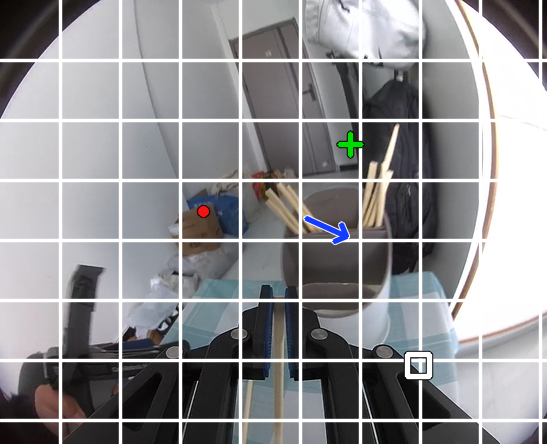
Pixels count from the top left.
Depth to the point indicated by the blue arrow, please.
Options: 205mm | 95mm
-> 205mm
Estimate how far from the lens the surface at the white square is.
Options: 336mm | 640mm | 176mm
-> 176mm
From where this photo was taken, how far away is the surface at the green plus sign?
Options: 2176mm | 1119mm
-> 2176mm
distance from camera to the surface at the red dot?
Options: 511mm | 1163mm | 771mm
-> 1163mm
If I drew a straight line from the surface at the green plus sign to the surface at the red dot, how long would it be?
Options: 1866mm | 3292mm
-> 1866mm
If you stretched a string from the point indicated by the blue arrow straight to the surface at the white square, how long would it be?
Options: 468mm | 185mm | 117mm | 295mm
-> 185mm
